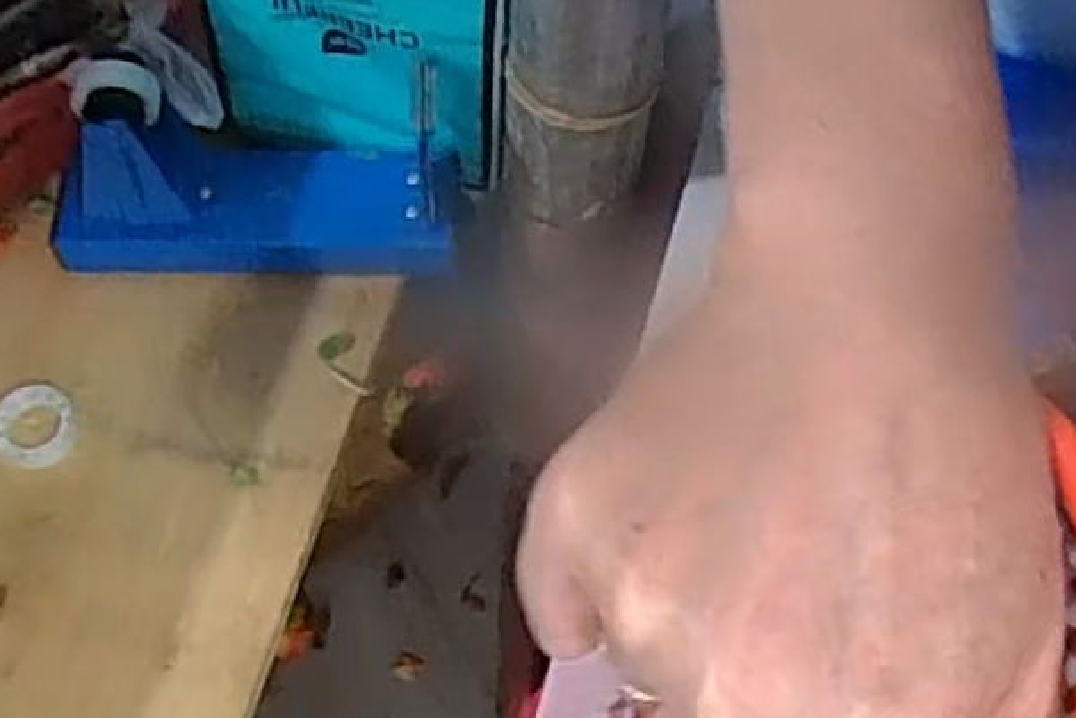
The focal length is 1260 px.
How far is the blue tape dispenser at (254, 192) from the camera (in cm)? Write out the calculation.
Edge pixels: (58, 192), (459, 195)
Actual span: about 20.3 cm
Span in the image = sqrt((459 - 58)^2 + (195 - 192)^2) = 401 px
Depth = focal length * actual span / span in the image = 1260 * 20.3 / 401 = 63.8 cm
